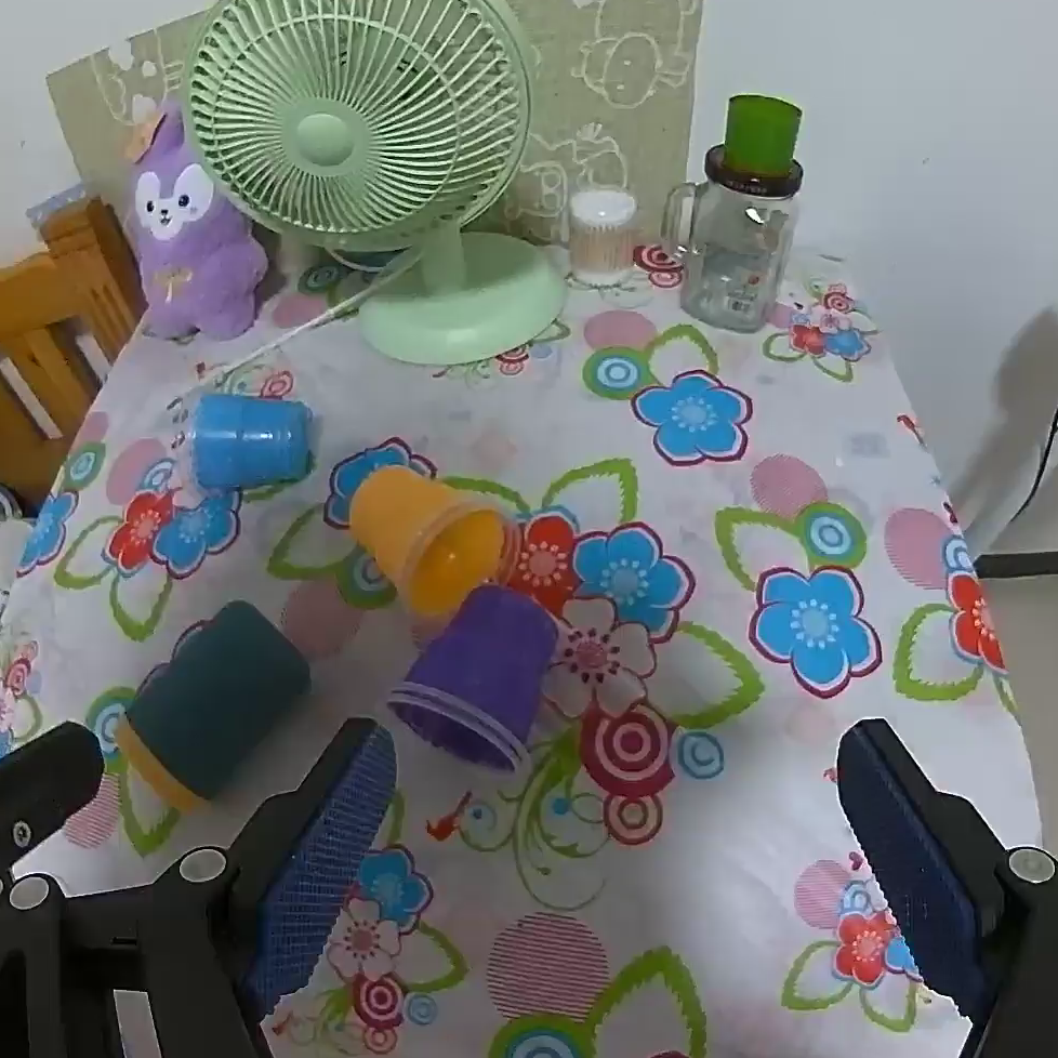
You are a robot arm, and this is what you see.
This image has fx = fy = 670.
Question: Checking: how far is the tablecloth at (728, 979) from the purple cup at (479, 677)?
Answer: ~0.190 metres

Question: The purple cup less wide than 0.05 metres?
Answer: no

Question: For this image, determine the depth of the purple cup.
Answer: ~0.286 metres

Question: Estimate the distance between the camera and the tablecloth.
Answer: ~0.271 metres

